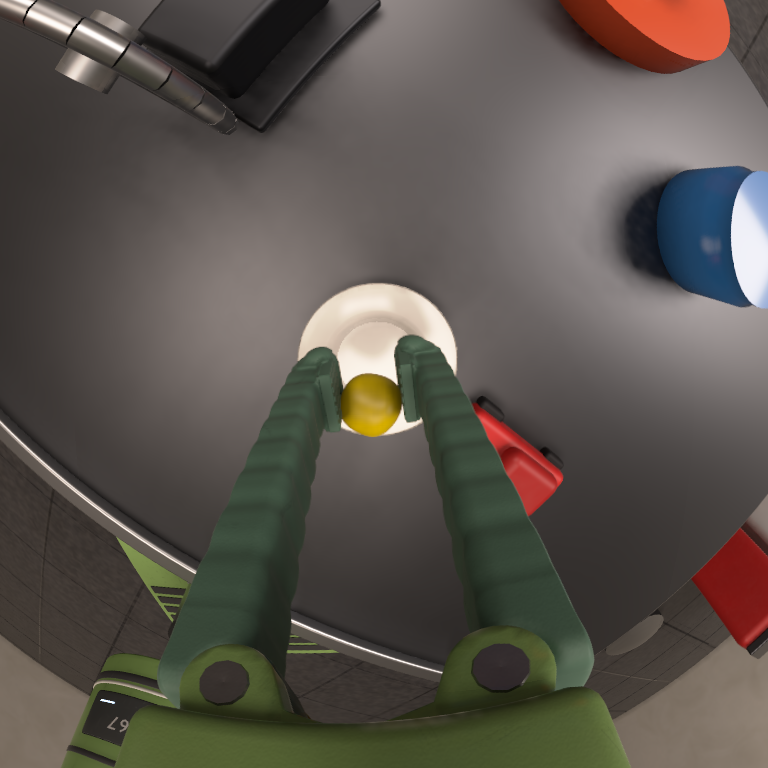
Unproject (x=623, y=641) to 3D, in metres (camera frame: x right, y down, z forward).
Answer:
(1.498, 1.611, 1.783)

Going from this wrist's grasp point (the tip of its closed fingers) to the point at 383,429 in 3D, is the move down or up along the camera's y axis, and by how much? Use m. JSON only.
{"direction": "down", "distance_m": 0.030}

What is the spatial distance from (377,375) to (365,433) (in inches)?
1.34

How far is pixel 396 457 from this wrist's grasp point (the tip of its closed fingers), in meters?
0.123

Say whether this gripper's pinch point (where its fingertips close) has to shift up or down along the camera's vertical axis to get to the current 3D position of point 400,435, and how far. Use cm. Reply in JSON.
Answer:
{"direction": "down", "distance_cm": 4.7}

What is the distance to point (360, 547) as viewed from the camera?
37.3cm

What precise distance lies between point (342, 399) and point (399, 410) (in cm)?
3.3

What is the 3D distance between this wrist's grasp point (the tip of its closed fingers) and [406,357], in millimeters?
36

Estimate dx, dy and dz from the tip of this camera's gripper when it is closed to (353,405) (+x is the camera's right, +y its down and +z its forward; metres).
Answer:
(-0.008, 0.016, -0.016)

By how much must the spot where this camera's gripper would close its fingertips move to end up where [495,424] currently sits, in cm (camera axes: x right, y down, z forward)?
(9.6, 3.6, 6.5)

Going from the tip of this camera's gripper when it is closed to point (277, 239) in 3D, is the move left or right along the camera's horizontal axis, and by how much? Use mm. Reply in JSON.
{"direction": "left", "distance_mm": 69}

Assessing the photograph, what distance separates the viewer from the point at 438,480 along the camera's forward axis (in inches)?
5.32

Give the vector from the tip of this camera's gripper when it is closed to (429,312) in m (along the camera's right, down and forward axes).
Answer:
(0.042, -0.047, 0.046)

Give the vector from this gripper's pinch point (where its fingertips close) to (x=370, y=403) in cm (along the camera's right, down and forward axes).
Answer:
(0.2, 1.5, -1.8)

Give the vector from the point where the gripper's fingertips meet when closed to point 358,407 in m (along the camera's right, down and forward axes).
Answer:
(-0.005, 0.017, -0.017)

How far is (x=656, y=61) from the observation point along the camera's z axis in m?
0.192

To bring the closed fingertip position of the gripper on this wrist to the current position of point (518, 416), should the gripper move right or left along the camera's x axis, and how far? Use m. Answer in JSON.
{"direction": "right", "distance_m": 0.124}

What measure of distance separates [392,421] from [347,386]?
0.032 m

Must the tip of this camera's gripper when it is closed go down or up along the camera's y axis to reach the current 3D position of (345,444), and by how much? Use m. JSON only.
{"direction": "down", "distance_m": 0.055}

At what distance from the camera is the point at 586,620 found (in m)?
0.455
